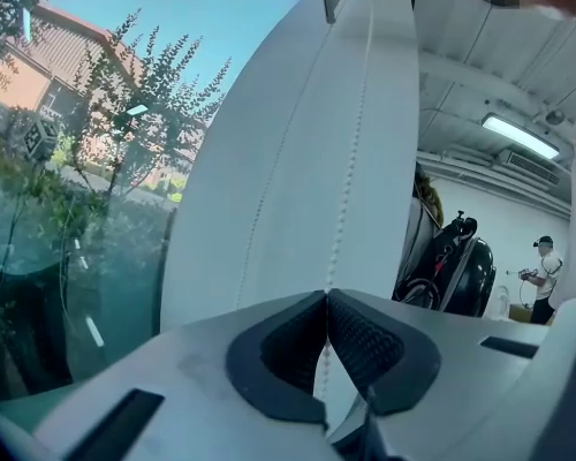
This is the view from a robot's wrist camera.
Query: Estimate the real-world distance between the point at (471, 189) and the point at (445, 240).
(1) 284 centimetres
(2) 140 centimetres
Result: 1
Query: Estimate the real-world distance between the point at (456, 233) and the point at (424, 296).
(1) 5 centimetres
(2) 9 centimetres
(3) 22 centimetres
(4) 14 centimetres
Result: 3
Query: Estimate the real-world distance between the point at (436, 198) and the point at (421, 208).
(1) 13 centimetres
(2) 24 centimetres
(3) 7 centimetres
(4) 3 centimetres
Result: 1
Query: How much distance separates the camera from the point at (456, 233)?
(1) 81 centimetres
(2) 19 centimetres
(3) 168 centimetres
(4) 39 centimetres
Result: 4
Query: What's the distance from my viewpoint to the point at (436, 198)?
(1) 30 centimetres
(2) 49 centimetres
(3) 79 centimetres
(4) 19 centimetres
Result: 2
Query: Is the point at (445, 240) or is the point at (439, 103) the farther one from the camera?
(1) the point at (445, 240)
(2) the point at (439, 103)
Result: 2
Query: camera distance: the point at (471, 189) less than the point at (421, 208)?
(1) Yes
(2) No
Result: 2
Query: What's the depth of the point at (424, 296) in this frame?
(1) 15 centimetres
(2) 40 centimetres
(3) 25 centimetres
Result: 2
